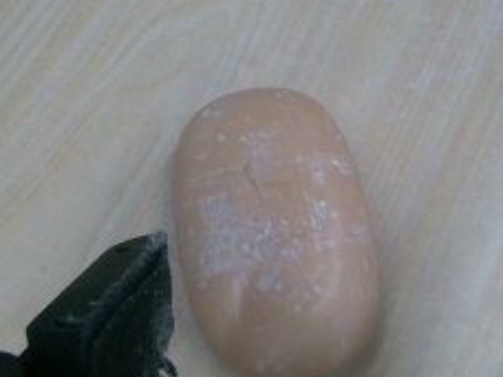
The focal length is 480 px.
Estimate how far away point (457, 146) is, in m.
0.168
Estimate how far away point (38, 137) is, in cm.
17.1
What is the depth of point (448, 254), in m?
0.157
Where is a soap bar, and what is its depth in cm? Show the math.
Location: (272, 228)
Endpoints: (176, 255), (366, 215)
Span in the image = √((366 - 176)² + (255 - 215)²) = 194 px
True span ≈ 5.7 cm
Distance = focal length · true span / span in the image = 480 · 5.7 / 194 = 14.1 cm
